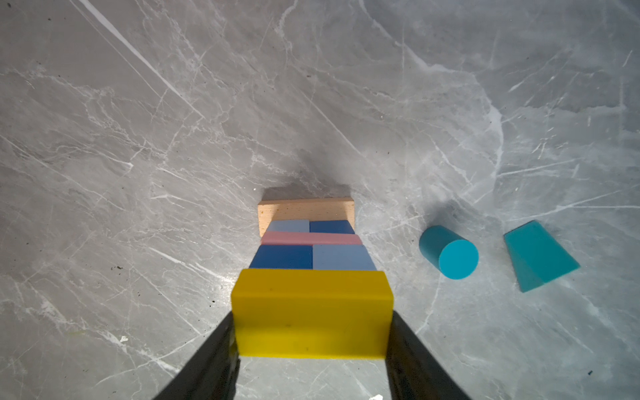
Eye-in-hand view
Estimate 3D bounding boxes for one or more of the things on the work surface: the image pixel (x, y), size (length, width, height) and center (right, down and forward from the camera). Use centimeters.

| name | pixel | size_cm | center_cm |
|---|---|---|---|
| blue cylinder | [455, 257] | [3.3, 2.8, 3.0] | [9.9, 3.6, 18.4] |

